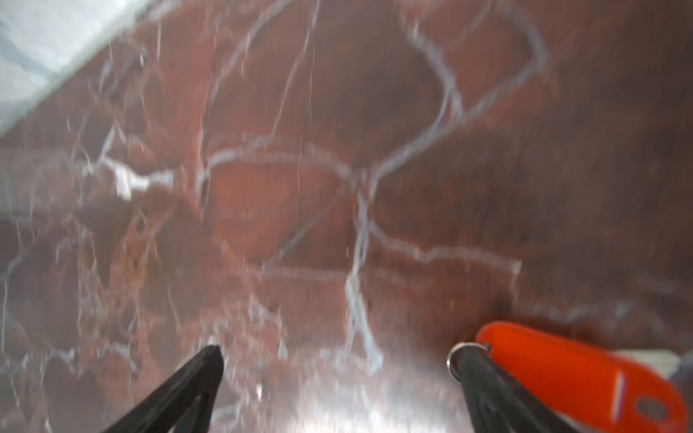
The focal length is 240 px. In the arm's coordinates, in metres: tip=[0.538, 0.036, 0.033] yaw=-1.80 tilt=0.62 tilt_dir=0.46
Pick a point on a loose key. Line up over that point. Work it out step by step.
Loose key: pixel (581, 374)
Spot straight below the gripper: (353, 334)
Error right in the picture ~ 0.077 m
Error up in the picture ~ 0.007 m (measured in the arm's xy plane; from this camera angle, the point appears below the landing spot)
Picture right, in the arm's axes = (cos(yaw), sin(yaw)) = (cos(-1.80), sin(-1.80)) = (-0.227, -0.974)
Picture up, in the arm's axes = (-sin(yaw), cos(yaw)) = (0.974, -0.227)
Move = error right * picture right + error up * picture up = 0.077 * (-0.227, -0.974) + 0.007 * (0.974, -0.227) = (-0.011, -0.077) m
Target = tip + move = (0.538, 0.036) + (-0.011, -0.077) = (0.527, -0.041) m
Length of the move = sqrt((-0.011)**2 + (-0.077)**2) = 0.078 m
Lined up before the move (within 0.02 m)? 0.078 >= 0.02, so no
